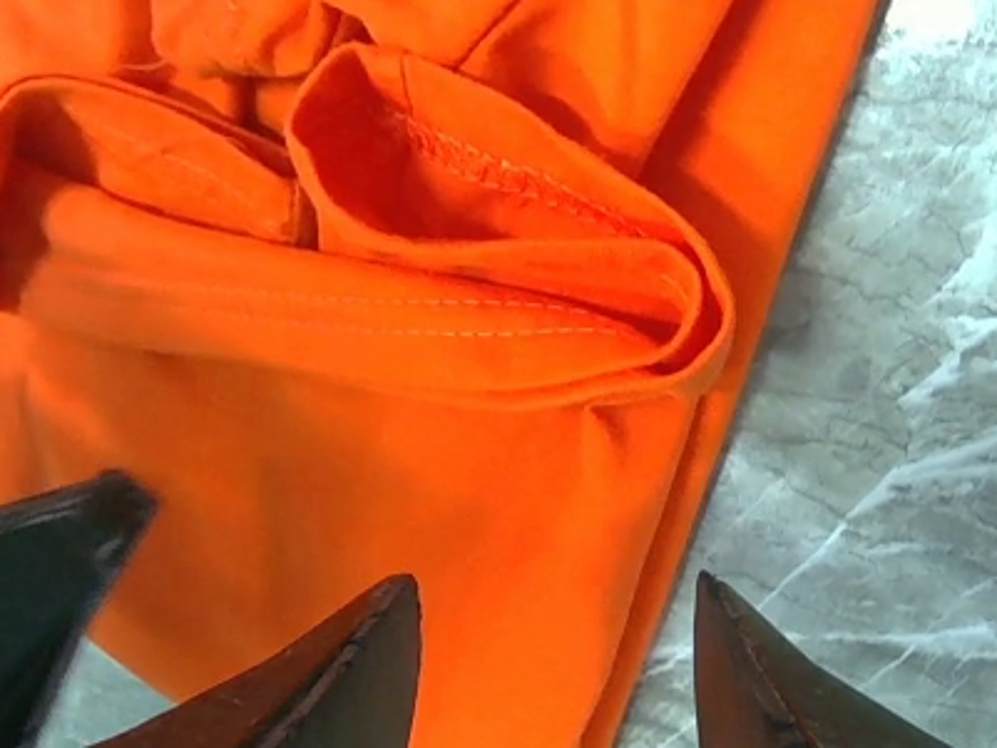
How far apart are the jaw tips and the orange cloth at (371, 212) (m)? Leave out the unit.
0.078

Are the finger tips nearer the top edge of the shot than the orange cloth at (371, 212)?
no

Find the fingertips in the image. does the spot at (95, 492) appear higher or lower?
higher

